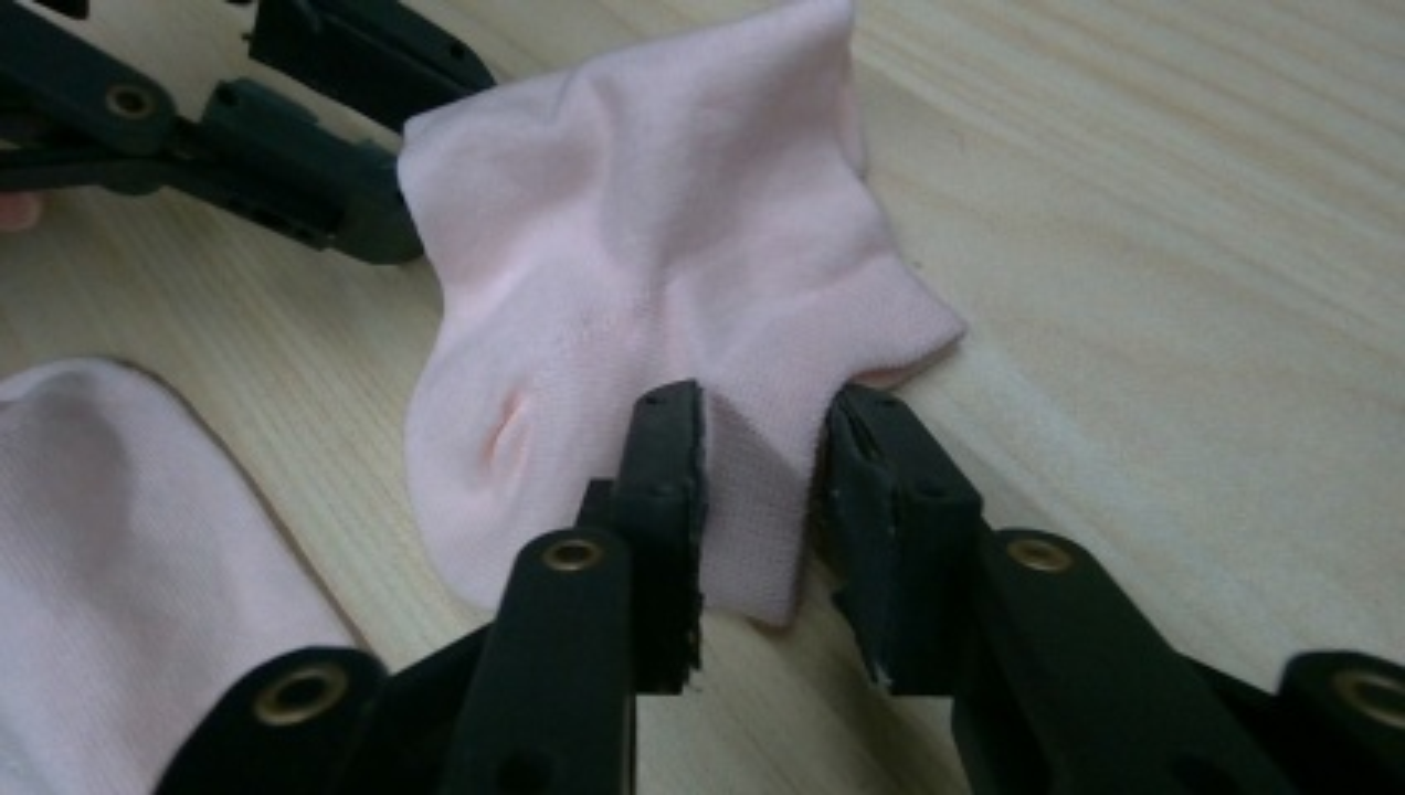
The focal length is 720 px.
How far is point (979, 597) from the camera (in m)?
0.067
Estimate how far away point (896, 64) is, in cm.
13.8
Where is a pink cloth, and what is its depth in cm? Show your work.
Pixel: (657, 236)
Edge pixels: (410, 418), (911, 278)
Size in pixels = sqrt((911 - 410)^2 + (418 - 278)^2) = 520 px
True size: about 7.4 cm
Depth = focal length * true size / size in pixels = 720 * 7.4 / 520 = 10.2 cm
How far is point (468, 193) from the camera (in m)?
0.115
